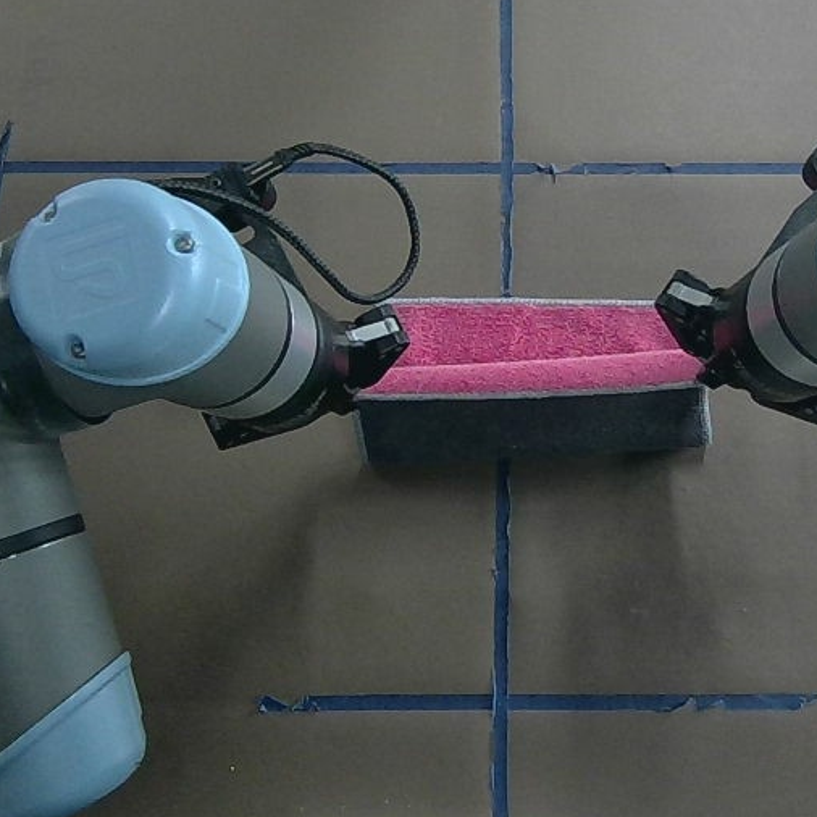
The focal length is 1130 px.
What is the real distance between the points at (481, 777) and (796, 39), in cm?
62.2
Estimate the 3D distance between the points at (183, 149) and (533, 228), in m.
0.288
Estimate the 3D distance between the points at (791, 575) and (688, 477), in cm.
9.8
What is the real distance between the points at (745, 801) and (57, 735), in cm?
47.0
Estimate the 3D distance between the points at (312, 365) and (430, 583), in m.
0.277
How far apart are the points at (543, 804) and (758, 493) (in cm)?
25.6
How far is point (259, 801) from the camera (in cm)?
73.3
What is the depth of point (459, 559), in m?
0.790
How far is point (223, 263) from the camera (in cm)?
43.5
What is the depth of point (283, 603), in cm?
77.8
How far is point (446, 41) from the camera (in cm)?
93.7
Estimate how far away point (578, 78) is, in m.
0.928
